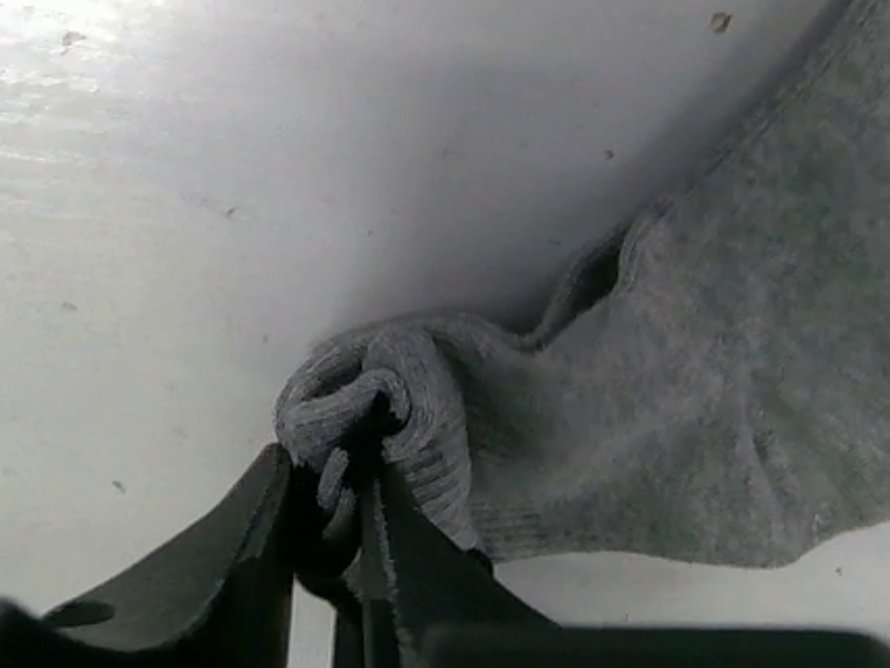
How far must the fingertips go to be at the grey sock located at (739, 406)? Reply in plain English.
roughly 7.6cm

